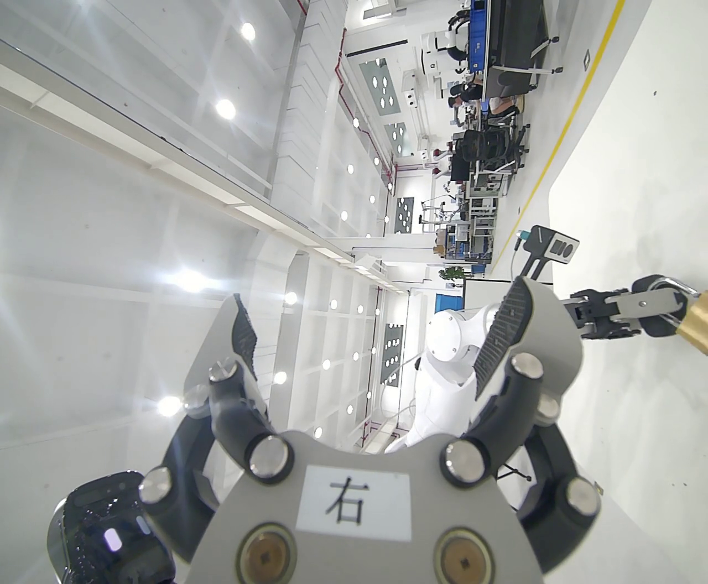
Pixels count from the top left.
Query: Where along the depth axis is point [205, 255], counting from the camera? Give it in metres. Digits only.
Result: 3.818
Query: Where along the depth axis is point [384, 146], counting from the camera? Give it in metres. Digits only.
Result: 7.064
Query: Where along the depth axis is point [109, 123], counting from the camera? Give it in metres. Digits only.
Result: 2.381
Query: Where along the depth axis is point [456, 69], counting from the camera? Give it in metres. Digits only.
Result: 3.656
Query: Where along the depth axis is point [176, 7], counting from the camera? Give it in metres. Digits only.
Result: 3.126
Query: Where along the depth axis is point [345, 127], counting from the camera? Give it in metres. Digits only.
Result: 6.057
